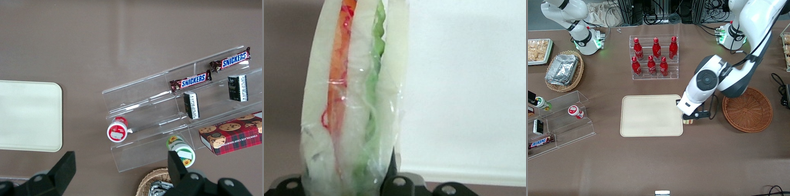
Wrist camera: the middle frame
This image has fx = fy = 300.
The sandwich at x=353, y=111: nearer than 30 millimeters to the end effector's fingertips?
Nope.
